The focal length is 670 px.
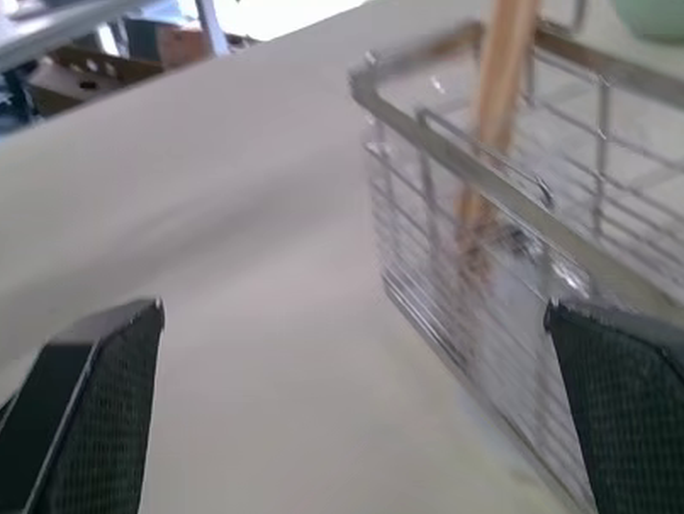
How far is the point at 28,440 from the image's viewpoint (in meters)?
0.06

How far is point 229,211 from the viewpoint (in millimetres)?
494

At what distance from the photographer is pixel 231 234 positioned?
0.47m

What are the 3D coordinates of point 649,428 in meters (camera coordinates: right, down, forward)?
(0.034, 0.019, 0.078)

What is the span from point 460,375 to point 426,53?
0.485 feet

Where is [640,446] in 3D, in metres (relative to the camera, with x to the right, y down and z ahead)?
(0.034, 0.022, 0.080)

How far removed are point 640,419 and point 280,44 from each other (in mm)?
745

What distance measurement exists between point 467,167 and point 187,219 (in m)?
0.31

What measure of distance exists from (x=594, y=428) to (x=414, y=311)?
268 mm

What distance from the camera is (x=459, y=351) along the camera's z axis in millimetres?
323

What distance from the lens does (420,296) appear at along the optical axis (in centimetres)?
35.4

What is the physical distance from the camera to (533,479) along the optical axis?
0.28 meters

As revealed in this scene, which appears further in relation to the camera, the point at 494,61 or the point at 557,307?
the point at 494,61

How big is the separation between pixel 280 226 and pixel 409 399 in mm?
181

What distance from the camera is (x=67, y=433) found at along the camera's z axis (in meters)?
0.06

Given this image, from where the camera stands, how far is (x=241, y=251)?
44.9cm

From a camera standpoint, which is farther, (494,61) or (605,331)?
(494,61)

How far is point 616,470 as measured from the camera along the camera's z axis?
86 mm

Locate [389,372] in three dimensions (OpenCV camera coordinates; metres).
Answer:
(0.024, 0.059, 0.345)
